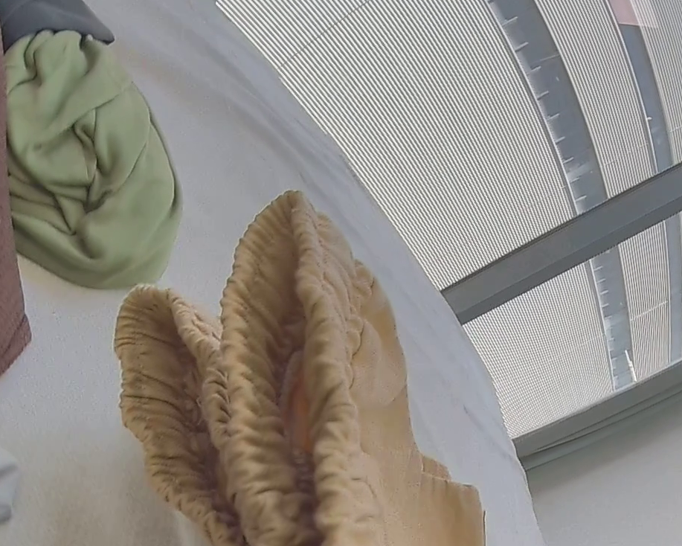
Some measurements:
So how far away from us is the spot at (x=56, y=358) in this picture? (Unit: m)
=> 0.114
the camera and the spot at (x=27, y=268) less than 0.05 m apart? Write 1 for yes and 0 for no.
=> 0
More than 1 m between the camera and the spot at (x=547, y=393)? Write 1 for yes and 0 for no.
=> 1
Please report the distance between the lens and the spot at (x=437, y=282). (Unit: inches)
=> 61.0
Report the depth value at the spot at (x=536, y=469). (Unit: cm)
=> 180.1
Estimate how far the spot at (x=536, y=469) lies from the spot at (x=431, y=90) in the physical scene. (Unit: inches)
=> 74.5
